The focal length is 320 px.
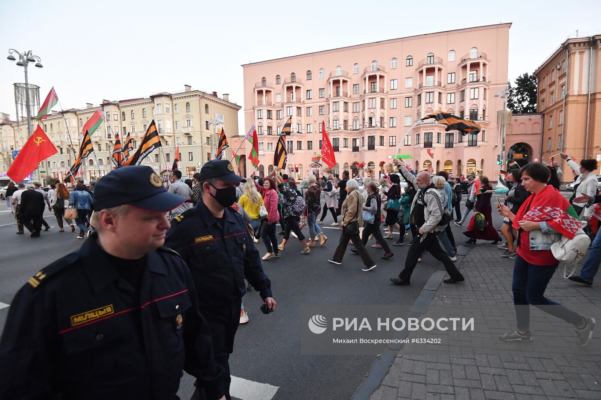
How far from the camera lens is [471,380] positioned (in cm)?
298

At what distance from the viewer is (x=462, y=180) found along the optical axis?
2506 centimetres

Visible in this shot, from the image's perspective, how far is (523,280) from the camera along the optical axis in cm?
357

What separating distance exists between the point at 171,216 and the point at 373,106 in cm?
4790

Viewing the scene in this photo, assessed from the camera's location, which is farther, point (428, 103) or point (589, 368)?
point (428, 103)

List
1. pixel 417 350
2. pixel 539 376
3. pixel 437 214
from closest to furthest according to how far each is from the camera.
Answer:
1. pixel 539 376
2. pixel 417 350
3. pixel 437 214

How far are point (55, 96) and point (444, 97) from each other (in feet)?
160

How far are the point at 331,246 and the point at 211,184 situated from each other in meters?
6.35

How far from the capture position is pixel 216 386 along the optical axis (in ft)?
6.24

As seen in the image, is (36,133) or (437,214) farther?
(36,133)

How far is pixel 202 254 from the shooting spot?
2.43m

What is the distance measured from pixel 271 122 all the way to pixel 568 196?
46626 millimetres

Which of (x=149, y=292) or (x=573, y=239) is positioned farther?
(x=573, y=239)

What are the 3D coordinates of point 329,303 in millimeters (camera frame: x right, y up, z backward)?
(441, -1605, -4902)

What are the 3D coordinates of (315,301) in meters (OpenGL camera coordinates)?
(0.23, -1.61, -5.01)

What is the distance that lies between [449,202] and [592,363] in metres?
4.12

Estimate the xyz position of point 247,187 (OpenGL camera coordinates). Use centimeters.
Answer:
(-117, 26, -699)

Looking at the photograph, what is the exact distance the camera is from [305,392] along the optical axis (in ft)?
9.70

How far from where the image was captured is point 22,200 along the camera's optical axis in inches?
424

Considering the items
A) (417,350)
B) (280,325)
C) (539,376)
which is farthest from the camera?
(280,325)

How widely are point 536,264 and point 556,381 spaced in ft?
3.56

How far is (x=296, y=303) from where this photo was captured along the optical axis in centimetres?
496

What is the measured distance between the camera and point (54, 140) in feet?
223
